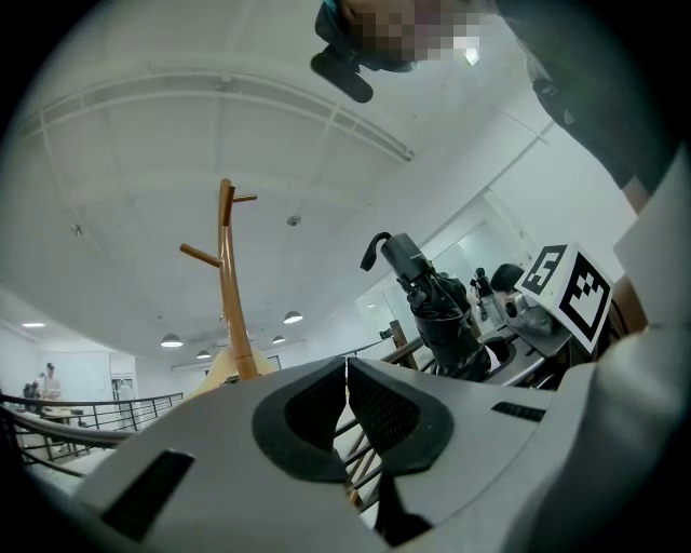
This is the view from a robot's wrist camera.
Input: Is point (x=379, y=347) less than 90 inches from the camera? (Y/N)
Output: N.
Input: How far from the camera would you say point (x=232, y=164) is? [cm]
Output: That's 163.1 centimeters.
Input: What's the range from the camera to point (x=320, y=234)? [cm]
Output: Estimated at 348.3 centimeters.
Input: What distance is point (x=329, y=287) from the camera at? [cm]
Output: Point (x=329, y=287) sits about 442.7 centimeters away.
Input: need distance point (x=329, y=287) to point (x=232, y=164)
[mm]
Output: That's roughly 3467 millimeters.
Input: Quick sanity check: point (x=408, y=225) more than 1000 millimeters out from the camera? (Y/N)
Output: Y.
